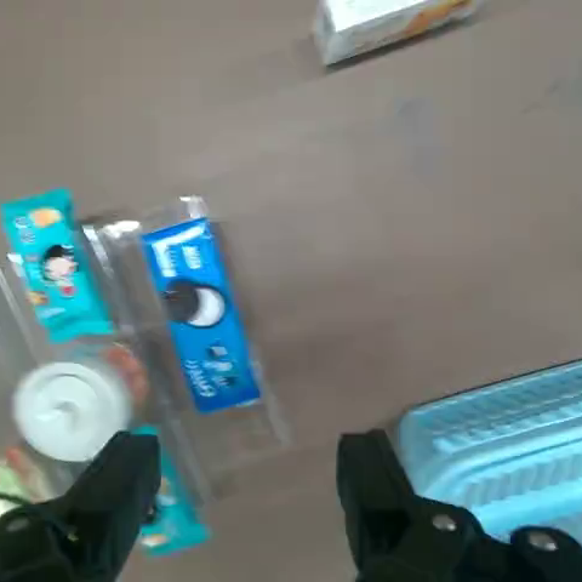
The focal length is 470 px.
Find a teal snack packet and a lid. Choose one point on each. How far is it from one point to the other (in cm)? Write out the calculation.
Teal snack packet: pixel (39, 223), depth ≈ 37.1 cm
Lid: pixel (72, 405), depth ≈ 33.8 cm
Gap in the image plane ≈ 14.3 cm
Depth gap = 37.1 − 33.8 = 3.3 cm
Straight-line distance = √(gap in the image plane² + depth gap²) = √(14.3² + 3.3²) = 14.7 cm
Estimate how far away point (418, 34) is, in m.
0.472
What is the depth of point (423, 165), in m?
0.494
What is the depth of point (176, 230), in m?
0.414
